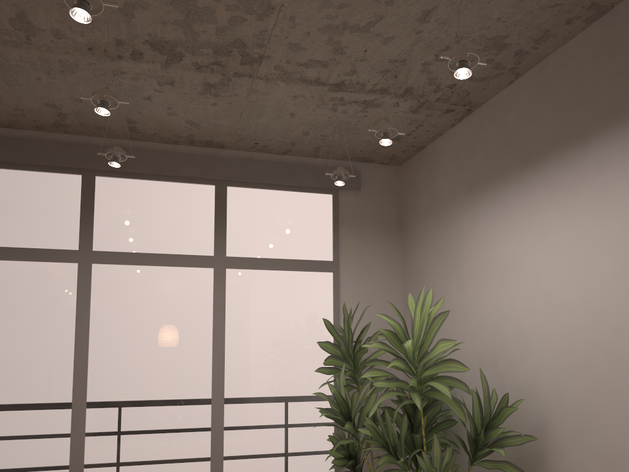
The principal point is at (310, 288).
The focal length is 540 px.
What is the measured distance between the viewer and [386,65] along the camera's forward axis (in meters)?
3.18

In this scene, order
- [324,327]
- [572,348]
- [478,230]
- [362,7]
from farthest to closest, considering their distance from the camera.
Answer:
1. [324,327]
2. [478,230]
3. [572,348]
4. [362,7]

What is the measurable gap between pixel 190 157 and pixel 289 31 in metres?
1.81

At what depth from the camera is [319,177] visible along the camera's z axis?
15.4ft

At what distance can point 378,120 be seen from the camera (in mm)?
3964

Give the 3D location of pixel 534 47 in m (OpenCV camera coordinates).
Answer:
(1.24, -1.33, 2.99)

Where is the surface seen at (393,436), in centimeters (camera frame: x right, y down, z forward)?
(48, 85, 312)

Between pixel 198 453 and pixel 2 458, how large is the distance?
4.49 ft

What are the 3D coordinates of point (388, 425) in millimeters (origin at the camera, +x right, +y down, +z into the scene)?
(466, 819, 3247)

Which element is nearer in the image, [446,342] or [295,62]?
[446,342]

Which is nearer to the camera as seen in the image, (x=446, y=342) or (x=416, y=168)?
(x=446, y=342)

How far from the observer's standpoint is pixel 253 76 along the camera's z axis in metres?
3.31

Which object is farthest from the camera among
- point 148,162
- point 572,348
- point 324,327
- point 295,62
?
point 324,327

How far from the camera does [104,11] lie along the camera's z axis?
8.76ft

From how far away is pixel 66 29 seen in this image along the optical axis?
2.81 metres

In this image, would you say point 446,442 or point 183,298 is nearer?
point 446,442

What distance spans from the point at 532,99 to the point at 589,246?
102cm

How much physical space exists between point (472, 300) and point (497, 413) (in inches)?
41.4

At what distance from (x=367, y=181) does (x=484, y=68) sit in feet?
5.75

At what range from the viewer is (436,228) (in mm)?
4287

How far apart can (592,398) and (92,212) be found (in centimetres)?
360

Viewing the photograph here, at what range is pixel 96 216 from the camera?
13.7 ft

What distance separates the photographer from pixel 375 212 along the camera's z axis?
485 cm
